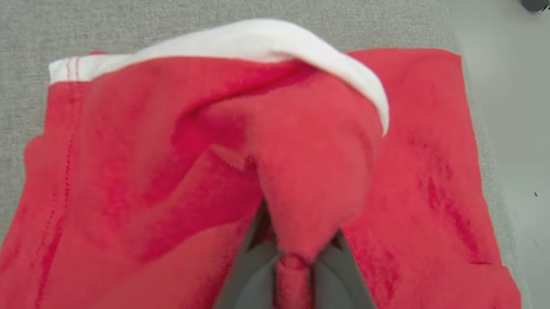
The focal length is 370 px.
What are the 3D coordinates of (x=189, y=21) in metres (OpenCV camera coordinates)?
(-0.052, -0.081, 0.228)

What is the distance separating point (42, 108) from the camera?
0.195 metres

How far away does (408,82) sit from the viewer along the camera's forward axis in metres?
0.224

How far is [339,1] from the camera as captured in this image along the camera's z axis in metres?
0.255

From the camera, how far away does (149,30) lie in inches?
8.70

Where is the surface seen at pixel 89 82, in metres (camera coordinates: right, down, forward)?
(-0.098, -0.038, 0.194)

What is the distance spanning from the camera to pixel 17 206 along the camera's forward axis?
17.4 centimetres

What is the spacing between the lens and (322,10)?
0.250 metres

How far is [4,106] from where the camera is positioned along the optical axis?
192 mm

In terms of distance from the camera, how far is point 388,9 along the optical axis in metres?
0.262
